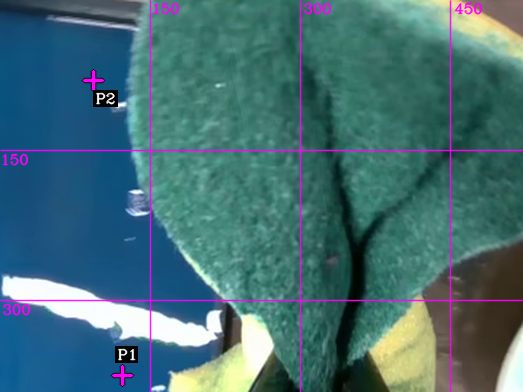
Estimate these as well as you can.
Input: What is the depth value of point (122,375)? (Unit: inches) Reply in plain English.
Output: It's 10.6 inches away.
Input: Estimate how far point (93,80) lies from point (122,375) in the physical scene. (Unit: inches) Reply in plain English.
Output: That's roughly 6.2 inches.
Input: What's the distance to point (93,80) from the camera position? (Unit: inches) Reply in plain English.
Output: The depth is 9.2 inches.
